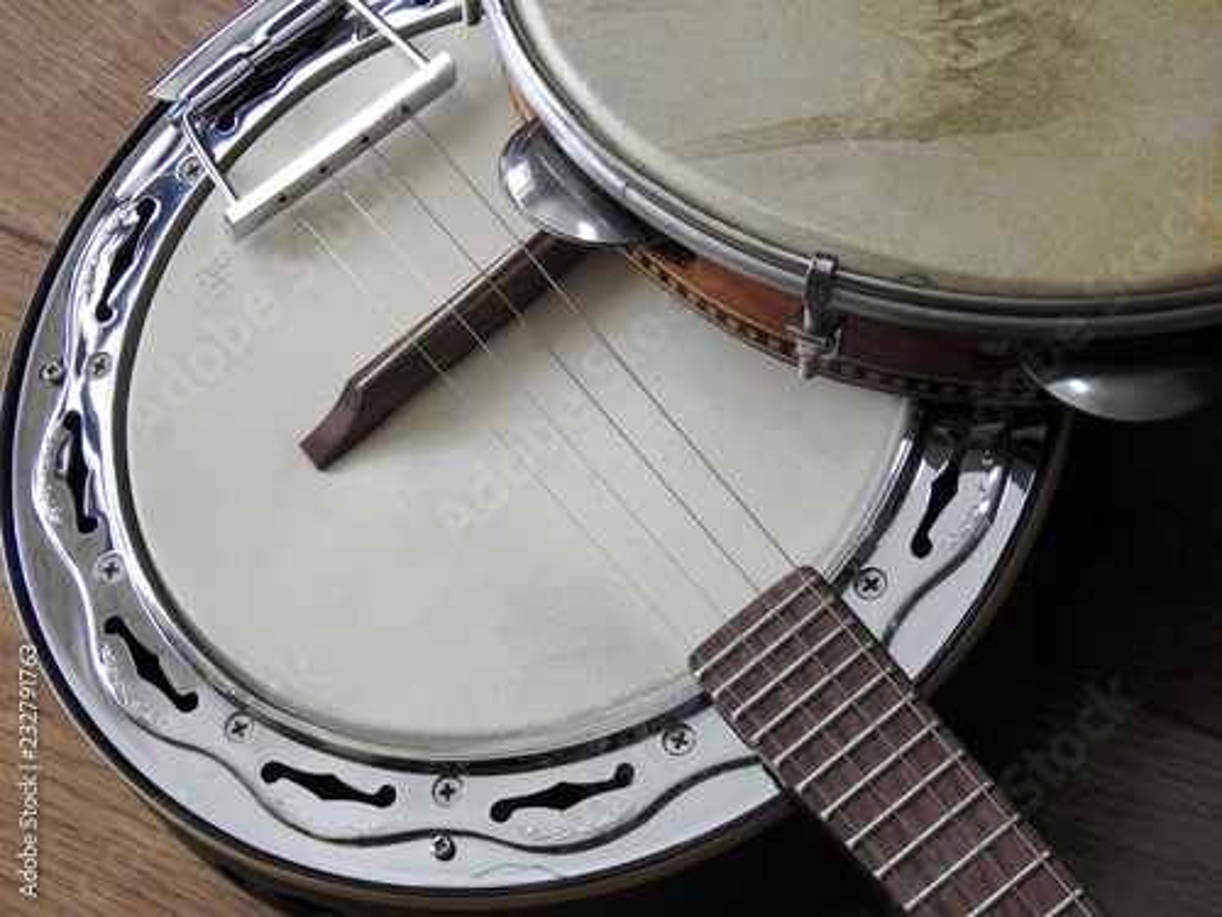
The camera sees the fret near x=815, y=693 at a depth of 0.72 m.
The chrome hardware near x=565, y=194 sits 0.73 m from the camera.
The image puts the metal hook bracket near x=817, y=319 at a depth of 0.70 m.
